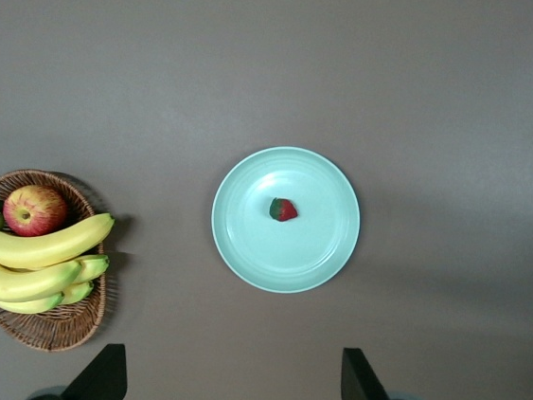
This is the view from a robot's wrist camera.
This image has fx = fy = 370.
<question>Could you work out how far sideways the hand has to go to line up with the red-yellow apple, in m? No need to be exact. Number only. Count right as positive.</question>
<answer>-0.29</answer>
<question>Suppose you drive the end effector forward by 0.15 m. Would you still come up short of the red-yellow apple? Write 1 for yes and 0 for no.</question>
<answer>1</answer>
<question>In this camera frame, is the red-yellow apple above or below where the gripper is pointing, i.e. should it move up or down?</question>
<answer>up</answer>
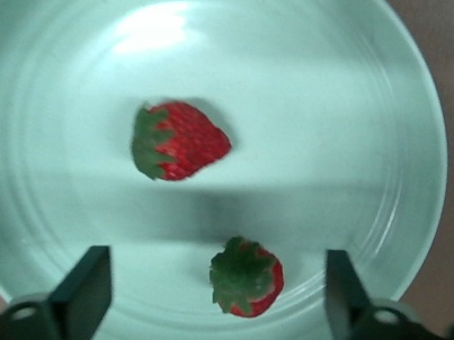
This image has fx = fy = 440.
<question>Could you work out how far sideways the hand has to go to line up with the plate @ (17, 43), in m? No need to be exact. Number only. Positive means right.</question>
<answer>-0.08</answer>
<question>In this camera frame, is the plate above or below where the gripper is pointing, i.e. should it move up or down?</question>
<answer>up</answer>
